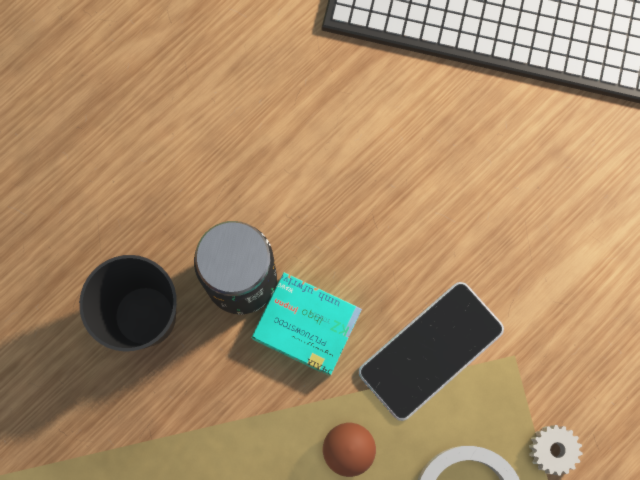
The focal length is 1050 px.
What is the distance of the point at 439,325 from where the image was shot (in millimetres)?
1042

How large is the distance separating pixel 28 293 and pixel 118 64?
25.4cm

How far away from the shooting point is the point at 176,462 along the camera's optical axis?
40.24 inches

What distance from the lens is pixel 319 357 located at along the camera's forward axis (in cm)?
101.8

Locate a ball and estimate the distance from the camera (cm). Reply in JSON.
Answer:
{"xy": [349, 449], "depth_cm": 97.6}

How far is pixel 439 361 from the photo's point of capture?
103.5 centimetres

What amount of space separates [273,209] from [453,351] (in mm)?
230

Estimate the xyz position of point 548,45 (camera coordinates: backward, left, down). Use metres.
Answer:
(-1.092, -0.237, -0.201)

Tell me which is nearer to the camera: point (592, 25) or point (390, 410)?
point (390, 410)

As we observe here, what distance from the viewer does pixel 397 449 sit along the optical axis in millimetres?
1027

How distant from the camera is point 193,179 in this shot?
107.8 cm

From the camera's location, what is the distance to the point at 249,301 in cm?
97.1

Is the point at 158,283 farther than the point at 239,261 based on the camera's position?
Yes

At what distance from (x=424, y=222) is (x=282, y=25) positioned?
257 millimetres

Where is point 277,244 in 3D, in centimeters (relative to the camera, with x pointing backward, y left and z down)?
(-106.6, 4.3, 0.5)

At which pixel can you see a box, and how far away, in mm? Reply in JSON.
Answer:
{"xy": [306, 324], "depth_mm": 1024}

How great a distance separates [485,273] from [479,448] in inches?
6.91

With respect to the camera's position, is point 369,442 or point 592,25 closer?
point 369,442

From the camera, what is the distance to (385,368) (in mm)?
1033
